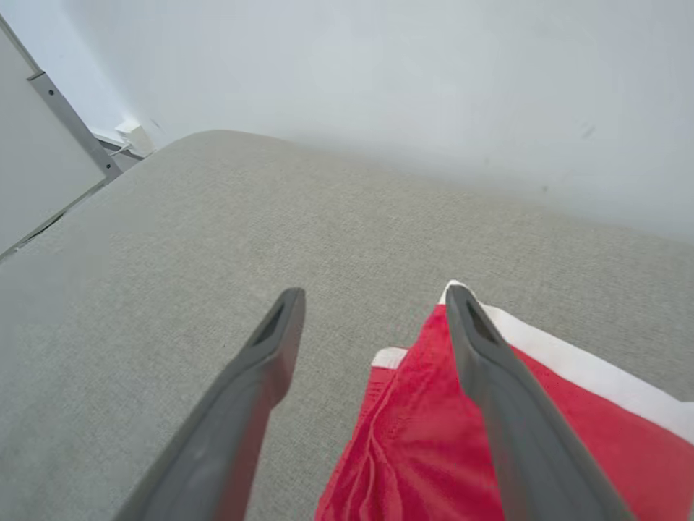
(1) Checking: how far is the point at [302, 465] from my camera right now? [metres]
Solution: 0.208
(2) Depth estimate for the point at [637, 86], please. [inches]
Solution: 13.5
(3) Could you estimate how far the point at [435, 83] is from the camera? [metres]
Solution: 0.481
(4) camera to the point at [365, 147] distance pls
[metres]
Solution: 0.630
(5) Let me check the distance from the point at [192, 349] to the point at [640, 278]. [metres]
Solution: 0.350
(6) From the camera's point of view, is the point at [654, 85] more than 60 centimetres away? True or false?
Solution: false
